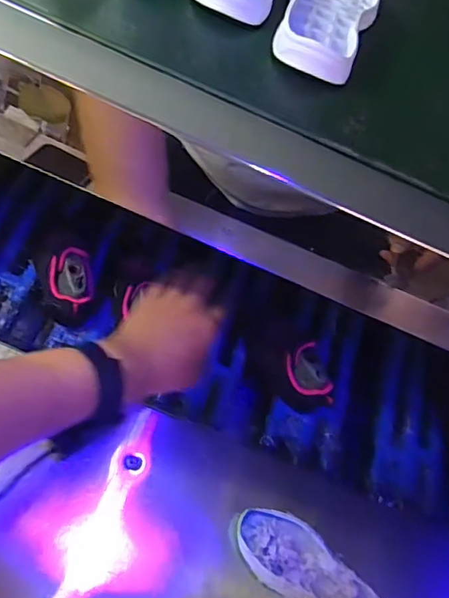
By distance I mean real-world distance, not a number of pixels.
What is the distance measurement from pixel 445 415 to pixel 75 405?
0.531 metres

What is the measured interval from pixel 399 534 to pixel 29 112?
788 mm

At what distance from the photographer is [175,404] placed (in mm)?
625

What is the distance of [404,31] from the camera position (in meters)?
0.458

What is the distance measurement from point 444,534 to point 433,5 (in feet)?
1.923

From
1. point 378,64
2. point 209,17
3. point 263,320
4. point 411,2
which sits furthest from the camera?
point 263,320

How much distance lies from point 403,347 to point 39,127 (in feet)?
2.064

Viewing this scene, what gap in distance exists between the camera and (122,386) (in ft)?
1.460

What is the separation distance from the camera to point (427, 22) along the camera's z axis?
0.475 m

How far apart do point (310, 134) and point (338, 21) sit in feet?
0.390

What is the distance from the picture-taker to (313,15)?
406 millimetres

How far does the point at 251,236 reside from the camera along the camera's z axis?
855 millimetres

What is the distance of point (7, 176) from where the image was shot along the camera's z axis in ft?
2.329

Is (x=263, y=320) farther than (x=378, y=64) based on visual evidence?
Yes

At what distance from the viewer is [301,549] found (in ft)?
1.722

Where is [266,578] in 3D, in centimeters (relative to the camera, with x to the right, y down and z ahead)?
(4.0, 27.3, 51.2)

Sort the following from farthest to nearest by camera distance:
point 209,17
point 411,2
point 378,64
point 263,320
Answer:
1. point 263,320
2. point 411,2
3. point 378,64
4. point 209,17

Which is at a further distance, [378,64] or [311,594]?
[311,594]

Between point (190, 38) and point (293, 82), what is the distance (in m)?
0.077

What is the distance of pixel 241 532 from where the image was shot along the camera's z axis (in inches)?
20.77

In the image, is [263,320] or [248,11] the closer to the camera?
[248,11]

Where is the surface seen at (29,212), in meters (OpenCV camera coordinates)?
(-0.259, -0.115, 0.697)

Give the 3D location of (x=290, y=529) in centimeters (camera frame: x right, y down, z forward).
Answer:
(6.6, 23.1, 52.7)
